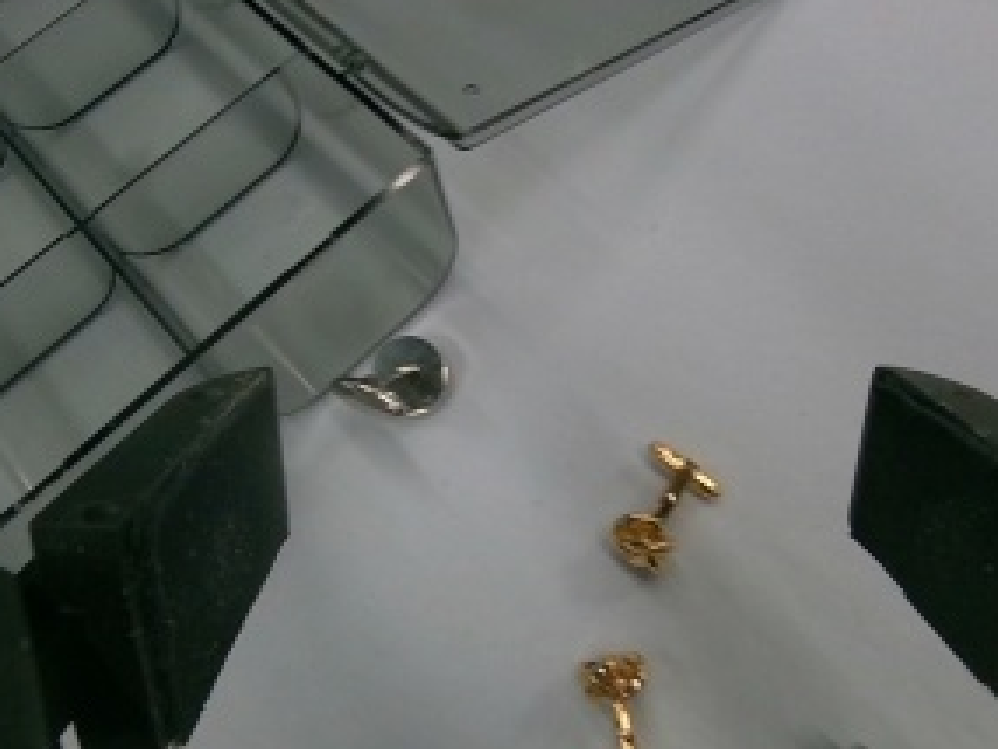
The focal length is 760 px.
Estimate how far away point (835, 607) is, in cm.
15.2
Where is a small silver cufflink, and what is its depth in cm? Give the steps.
Pixel: (400, 386)
Edge pixels: (372, 405), (440, 350)
Size in pixels = √((440 - 372)² + (405 - 350)²) = 87 px
Physical size ≈ 2.0 cm
Depth = focal length · physical size / size in pixels = 760 · 2.0 / 87 = 17.5 cm
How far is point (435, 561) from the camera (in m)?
0.16
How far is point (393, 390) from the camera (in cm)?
17.6
